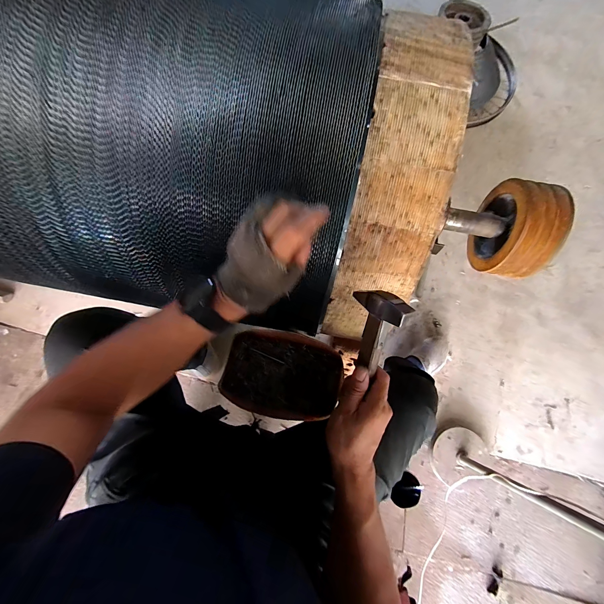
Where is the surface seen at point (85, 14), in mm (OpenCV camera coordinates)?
(-257, -342, 334)

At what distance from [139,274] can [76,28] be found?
0.995 feet

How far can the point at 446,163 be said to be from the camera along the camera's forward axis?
332mm

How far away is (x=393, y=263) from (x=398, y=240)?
32 millimetres

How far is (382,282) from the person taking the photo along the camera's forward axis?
0.398 metres

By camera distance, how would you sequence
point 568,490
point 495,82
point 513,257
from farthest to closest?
point 495,82 → point 568,490 → point 513,257

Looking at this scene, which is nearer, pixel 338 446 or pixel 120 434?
pixel 338 446

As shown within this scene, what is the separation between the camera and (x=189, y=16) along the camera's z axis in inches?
13.14

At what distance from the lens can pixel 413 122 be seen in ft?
1.080

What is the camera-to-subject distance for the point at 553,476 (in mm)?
841

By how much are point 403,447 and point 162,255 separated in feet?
1.554

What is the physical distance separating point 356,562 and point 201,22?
2.123 feet

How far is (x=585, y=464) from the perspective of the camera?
33.11 inches

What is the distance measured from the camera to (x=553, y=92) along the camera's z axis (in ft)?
4.223

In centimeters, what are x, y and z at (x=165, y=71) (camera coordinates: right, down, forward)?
(-15.9, -27.0, 32.8)

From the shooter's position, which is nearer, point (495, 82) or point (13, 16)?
point (13, 16)

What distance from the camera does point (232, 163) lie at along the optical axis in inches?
13.54

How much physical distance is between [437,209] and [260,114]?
0.241 meters

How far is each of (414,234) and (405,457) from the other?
13.63 inches

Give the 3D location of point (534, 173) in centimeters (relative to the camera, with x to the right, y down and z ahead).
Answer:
(94.0, -51.9, 113.8)

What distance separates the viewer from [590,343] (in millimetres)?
935

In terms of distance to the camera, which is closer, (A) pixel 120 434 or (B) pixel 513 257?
(A) pixel 120 434

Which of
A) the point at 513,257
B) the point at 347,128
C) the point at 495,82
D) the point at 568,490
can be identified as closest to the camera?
the point at 347,128
